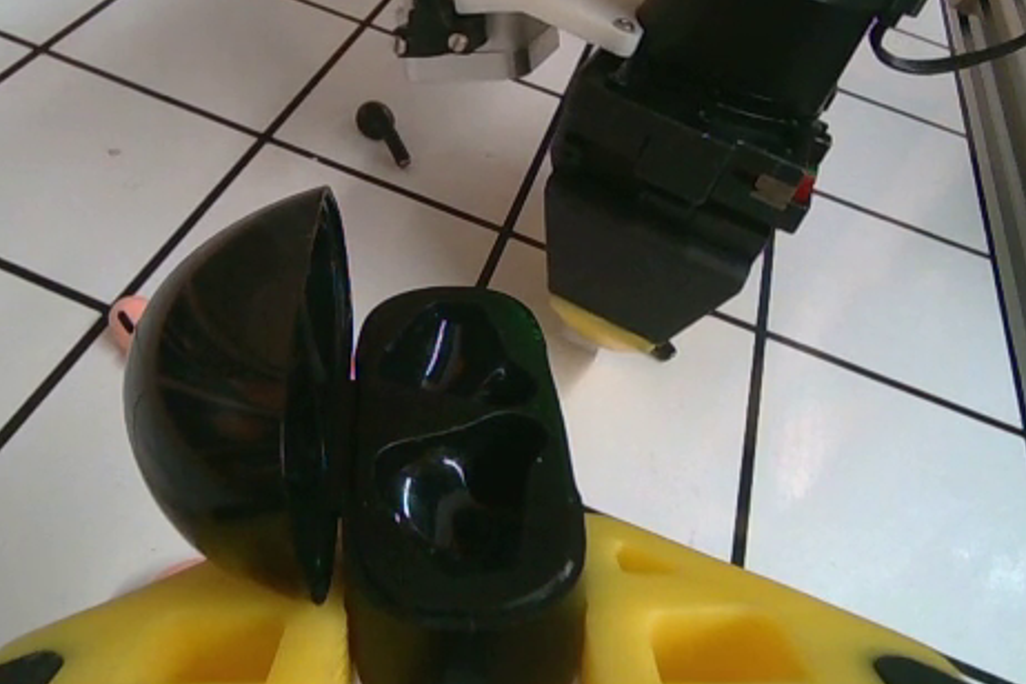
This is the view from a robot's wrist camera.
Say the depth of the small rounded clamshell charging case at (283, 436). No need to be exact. around 6 cm
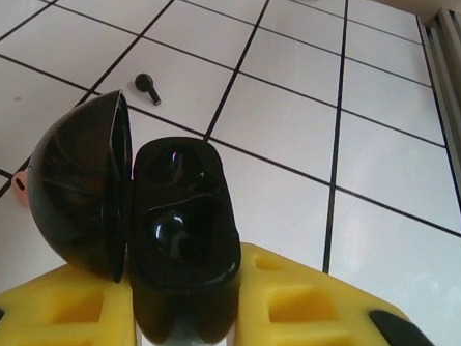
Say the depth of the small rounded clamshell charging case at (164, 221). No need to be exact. around 8 cm
